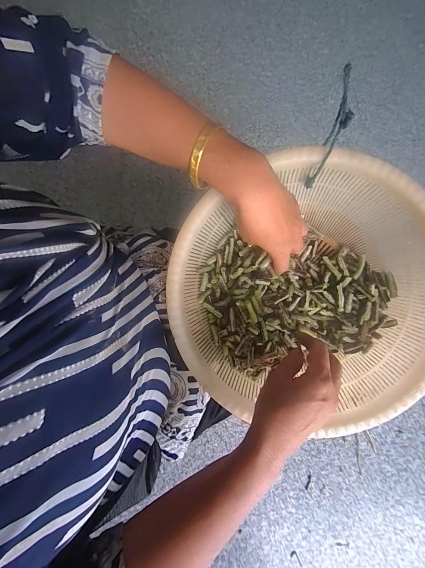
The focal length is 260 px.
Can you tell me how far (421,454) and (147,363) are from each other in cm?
80.7

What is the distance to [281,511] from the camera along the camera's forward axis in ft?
2.13

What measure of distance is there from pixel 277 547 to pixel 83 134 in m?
0.91

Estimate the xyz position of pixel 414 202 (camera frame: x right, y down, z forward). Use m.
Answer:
(0.206, -0.083, 0.259)

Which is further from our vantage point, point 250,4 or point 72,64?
point 250,4

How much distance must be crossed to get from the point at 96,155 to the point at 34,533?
2.997 feet

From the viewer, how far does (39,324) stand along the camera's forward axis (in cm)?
15.7

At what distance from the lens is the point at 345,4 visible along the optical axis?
97.4 centimetres

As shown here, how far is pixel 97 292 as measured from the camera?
0.20 meters

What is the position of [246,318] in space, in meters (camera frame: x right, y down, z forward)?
(0.046, 0.044, 0.346)

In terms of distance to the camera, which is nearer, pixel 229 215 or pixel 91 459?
pixel 91 459

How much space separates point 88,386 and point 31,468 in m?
0.05

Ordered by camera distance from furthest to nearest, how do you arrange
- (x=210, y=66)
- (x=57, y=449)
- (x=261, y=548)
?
(x=210, y=66)
(x=261, y=548)
(x=57, y=449)

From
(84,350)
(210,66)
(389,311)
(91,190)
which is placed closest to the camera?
(84,350)

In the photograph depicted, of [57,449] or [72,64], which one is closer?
[57,449]

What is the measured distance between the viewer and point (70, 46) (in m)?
0.20

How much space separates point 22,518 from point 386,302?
1.277ft

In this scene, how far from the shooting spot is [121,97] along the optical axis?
8.35 inches

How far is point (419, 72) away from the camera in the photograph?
0.91 meters

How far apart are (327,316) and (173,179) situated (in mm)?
645

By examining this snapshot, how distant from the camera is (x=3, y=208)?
0.545 ft

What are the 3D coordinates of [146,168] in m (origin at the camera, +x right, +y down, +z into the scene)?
(-0.212, -0.371, 0.821)

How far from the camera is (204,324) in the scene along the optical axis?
352 millimetres
